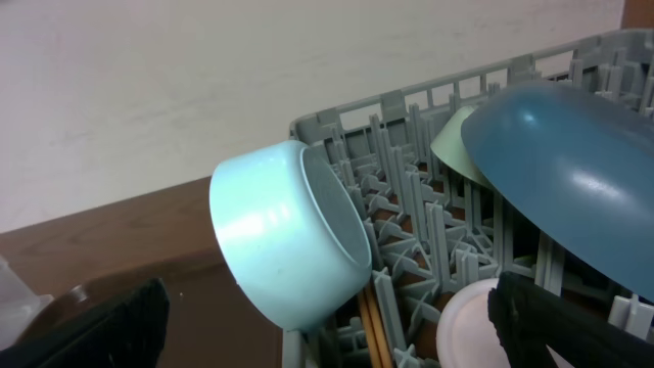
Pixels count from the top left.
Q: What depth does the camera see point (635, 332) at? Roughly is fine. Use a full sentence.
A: Point (635, 332) has a depth from the camera of 6 in.
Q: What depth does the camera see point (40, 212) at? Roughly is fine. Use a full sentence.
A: Point (40, 212) has a depth from the camera of 25 in.
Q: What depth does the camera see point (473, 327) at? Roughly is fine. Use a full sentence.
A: Point (473, 327) has a depth from the camera of 6 in.
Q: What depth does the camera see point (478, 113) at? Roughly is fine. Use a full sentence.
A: Point (478, 113) has a depth from the camera of 10 in.
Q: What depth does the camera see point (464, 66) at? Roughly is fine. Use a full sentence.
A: Point (464, 66) has a depth from the camera of 23 in.
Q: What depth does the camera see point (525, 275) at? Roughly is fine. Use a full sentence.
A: Point (525, 275) has a depth from the camera of 10 in.
